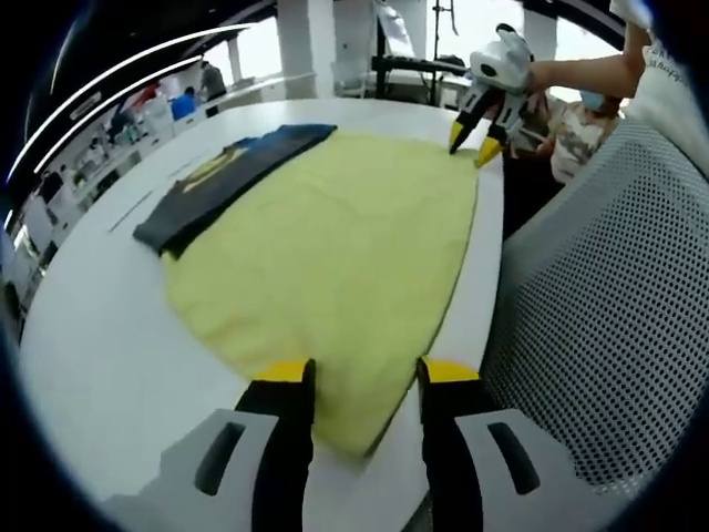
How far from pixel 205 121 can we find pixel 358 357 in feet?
3.79

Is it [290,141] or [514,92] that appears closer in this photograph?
[514,92]

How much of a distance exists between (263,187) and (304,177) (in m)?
0.05

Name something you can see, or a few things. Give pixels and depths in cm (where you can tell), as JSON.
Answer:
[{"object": "white table", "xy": [100, 366]}, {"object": "yellow garment", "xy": [332, 255], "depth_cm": 17.5}, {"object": "dark grey folded shirt", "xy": [222, 177], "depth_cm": 27.4}]

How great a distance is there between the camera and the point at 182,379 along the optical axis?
0.353ft

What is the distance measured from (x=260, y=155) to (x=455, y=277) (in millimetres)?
321

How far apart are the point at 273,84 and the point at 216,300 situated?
320.3cm

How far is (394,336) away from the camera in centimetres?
13.2

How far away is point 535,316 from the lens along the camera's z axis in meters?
0.12

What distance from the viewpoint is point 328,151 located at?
0.31m

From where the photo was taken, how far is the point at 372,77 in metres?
1.68

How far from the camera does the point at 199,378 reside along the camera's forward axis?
0.362ft

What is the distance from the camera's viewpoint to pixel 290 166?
281mm

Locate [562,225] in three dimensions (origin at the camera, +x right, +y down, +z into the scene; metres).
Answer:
(0.146, -0.027, 0.127)

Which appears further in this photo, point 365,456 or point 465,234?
point 465,234

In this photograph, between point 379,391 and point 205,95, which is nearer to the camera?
point 379,391

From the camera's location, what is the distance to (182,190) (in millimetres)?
274

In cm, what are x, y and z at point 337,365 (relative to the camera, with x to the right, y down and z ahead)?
(-1.5, 5.7, 12.1)
